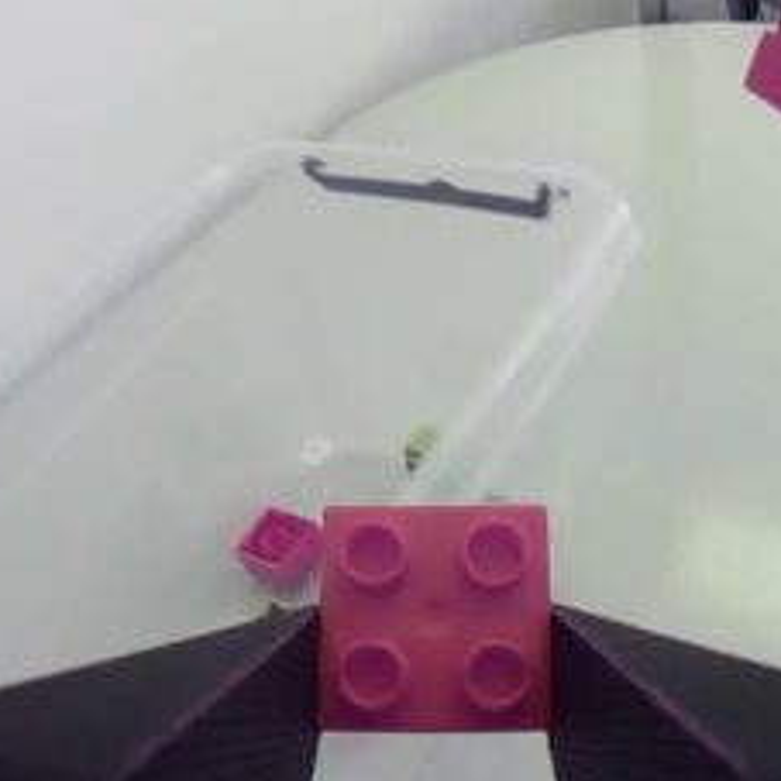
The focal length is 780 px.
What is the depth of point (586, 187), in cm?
26.8
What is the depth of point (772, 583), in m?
0.336
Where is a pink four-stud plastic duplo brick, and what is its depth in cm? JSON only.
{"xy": [435, 614], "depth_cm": 10.0}
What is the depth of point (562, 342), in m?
0.221
